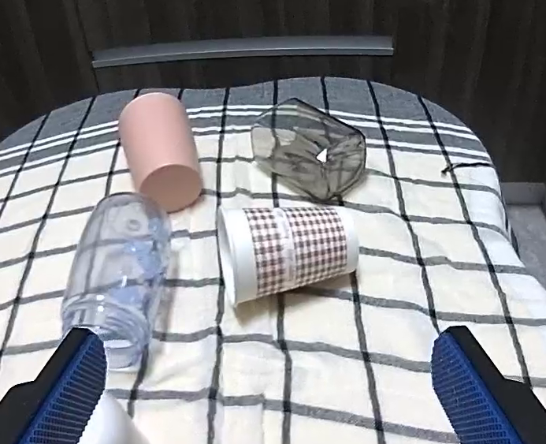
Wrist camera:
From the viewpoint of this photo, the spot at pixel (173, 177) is 0.414m away.
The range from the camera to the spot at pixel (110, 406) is 0.236m.
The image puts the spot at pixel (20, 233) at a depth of 0.431m.
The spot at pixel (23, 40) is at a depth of 0.858m.
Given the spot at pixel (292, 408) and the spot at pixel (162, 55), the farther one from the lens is the spot at pixel (162, 55).
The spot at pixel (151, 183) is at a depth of 0.411m.
